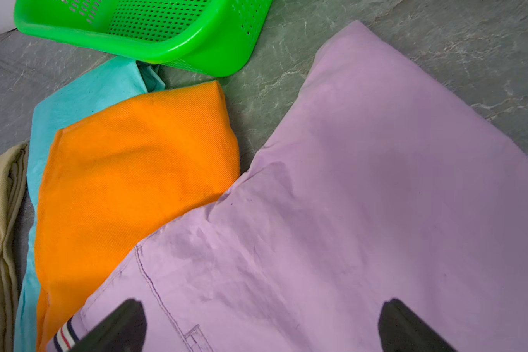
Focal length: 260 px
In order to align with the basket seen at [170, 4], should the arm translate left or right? Left.
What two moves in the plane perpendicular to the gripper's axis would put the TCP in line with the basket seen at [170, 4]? Left by 4.9 inches / up by 4.6 inches.
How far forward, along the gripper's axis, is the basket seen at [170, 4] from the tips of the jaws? Approx. 14.0 inches.
